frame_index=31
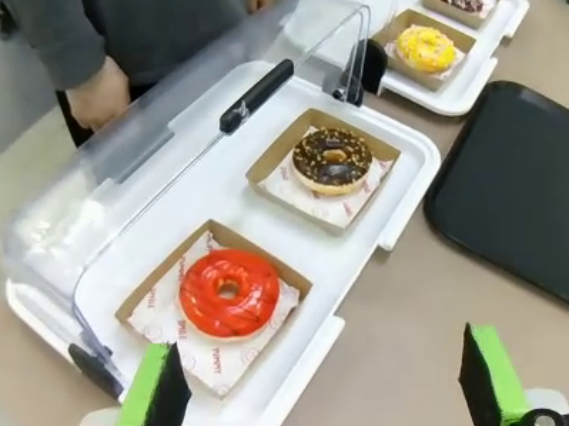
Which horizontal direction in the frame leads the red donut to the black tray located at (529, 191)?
Right.

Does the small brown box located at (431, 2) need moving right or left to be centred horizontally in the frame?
Left.

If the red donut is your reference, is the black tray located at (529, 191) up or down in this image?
Up.

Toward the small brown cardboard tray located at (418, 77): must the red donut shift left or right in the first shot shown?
Right.

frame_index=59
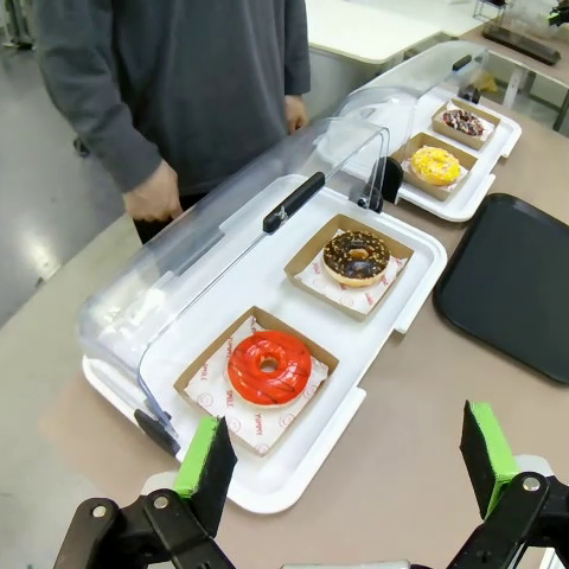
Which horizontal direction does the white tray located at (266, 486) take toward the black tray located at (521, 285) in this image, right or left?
Right.

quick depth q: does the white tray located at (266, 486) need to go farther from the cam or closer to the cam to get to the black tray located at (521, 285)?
Farther.

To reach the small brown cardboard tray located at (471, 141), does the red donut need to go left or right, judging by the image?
Right.

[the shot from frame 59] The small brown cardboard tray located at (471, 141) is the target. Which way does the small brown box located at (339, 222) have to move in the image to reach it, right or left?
Right.

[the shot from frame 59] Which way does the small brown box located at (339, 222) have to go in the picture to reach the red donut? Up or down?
Down.

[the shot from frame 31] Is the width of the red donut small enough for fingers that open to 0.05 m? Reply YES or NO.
NO.

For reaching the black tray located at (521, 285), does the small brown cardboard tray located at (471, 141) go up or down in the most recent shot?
Down.

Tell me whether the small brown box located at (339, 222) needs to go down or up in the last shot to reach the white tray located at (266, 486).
Down.

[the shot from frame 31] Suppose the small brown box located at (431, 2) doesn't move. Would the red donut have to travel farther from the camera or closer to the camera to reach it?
Farther.

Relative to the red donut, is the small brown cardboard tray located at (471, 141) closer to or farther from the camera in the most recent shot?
Farther.

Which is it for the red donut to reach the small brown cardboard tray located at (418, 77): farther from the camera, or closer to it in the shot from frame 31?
Farther.

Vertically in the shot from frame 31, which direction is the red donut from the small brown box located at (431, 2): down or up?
Down.

